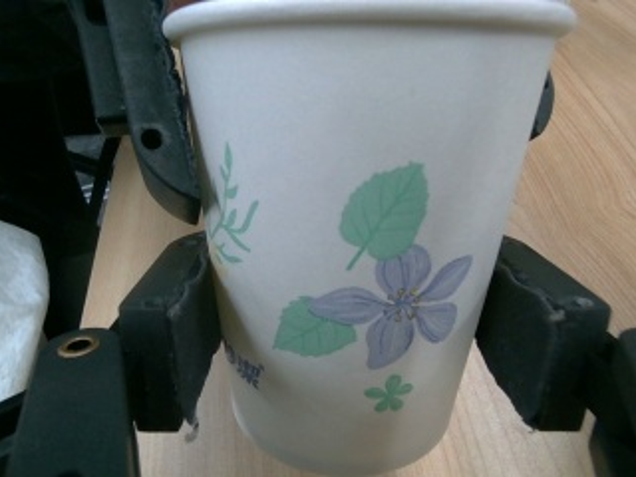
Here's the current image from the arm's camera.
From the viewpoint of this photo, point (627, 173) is two hundred forty-four millimetres away.
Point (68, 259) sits three hundred forty-three millimetres from the camera.
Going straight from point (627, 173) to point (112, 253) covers three hundred seven millimetres.
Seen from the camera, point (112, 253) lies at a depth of two hundred seventy millimetres.
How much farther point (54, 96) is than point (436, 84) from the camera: three hundred millimetres.
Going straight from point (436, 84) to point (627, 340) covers forty-seven millimetres.
